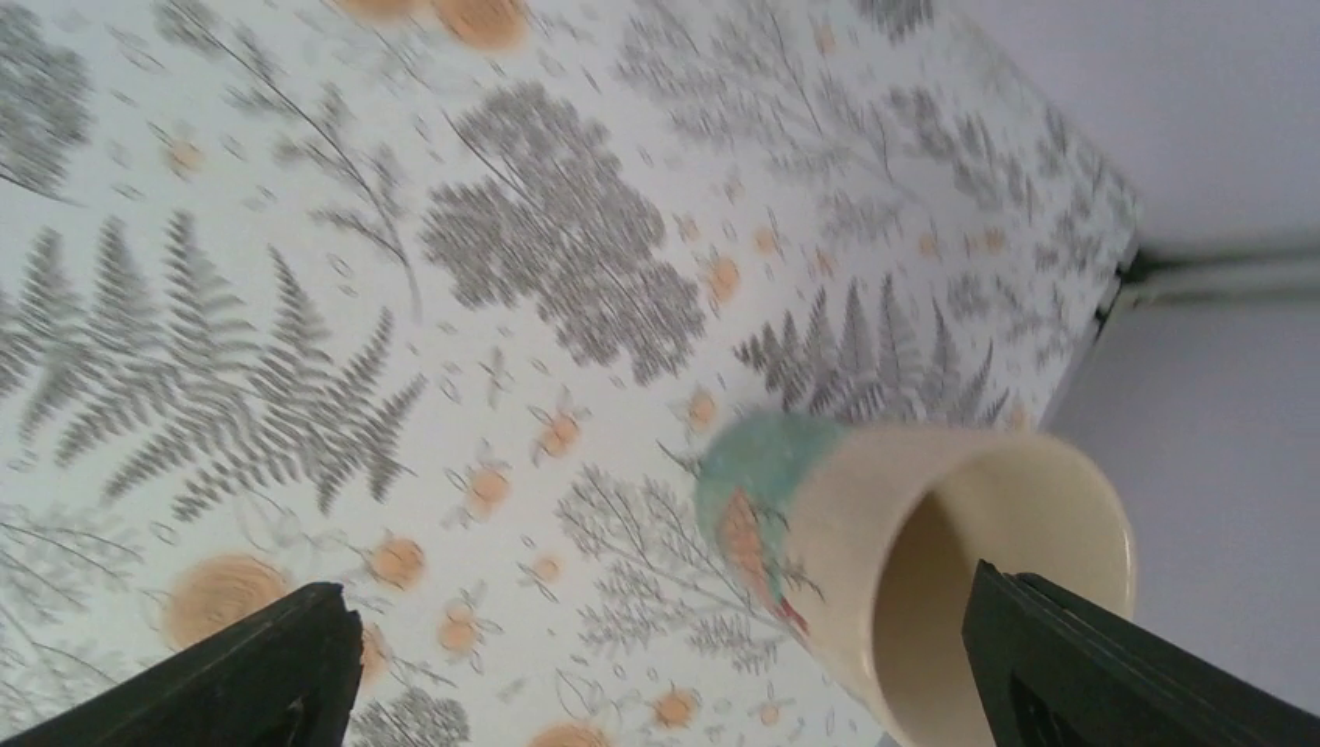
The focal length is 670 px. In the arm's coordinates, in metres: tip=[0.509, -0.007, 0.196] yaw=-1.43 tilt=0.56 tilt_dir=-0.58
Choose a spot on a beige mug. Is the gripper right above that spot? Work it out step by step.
Beige mug: pixel (855, 517)
Where the gripper would land: (507, 453)
Error right in the image ≈ 0.077 m
Error up in the image ≈ -0.007 m
Image right, in the arm's axes = (cos(yaw), sin(yaw)) = (cos(-1.43), sin(-1.43)) = (0.140, -0.990)
Image up, in the arm's axes = (-sin(yaw), cos(yaw)) = (0.990, 0.140)
Move = error right × image right + error up × image up = 0.077 × (0.140, -0.990) + (-0.007) × (0.990, 0.140) = (0.004, -0.077) m
Target = tip + move = (0.509, -0.007) + (0.004, -0.077) = (0.513, -0.084) m
Length of the move = √(0.004² + (-0.077)²) = 0.077 m
Lined up (within 0.02 m)? 0.077 ≥ 0.02, so no
